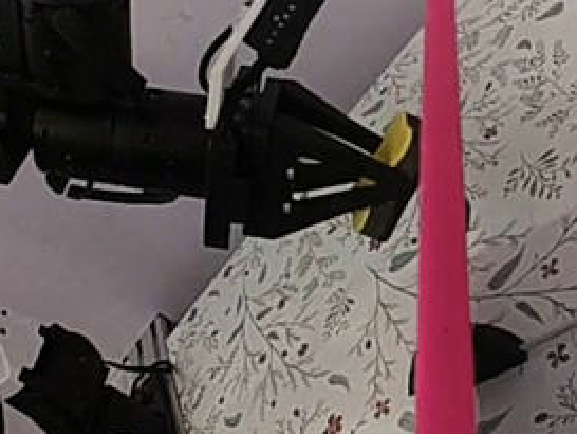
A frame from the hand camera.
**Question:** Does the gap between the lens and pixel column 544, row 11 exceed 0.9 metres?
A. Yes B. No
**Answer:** B.

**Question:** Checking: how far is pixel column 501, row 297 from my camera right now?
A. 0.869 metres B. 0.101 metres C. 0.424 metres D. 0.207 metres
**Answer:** C.

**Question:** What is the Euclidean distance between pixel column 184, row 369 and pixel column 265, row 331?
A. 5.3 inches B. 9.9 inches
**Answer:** A.

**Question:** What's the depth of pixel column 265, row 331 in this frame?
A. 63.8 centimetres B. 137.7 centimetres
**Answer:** A.

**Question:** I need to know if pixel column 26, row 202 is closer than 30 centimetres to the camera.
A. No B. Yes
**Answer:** A.

